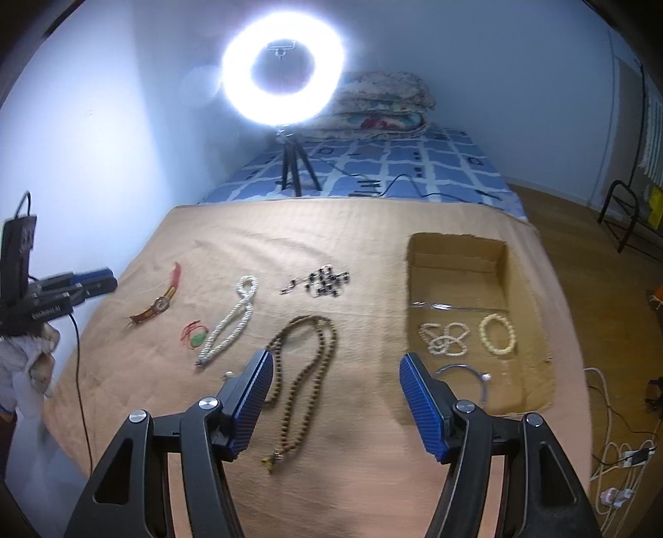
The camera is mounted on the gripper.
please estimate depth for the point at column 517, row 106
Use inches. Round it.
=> The camera is 36 inches from the point at column 517, row 106.
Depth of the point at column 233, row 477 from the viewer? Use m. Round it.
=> That's 0.21 metres.
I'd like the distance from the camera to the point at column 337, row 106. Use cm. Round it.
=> 89 centimetres.
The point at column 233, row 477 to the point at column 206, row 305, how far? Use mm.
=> I'd say 278 millimetres.
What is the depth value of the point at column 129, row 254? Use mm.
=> It's about 532 millimetres away.
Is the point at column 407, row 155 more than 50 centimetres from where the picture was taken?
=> Yes
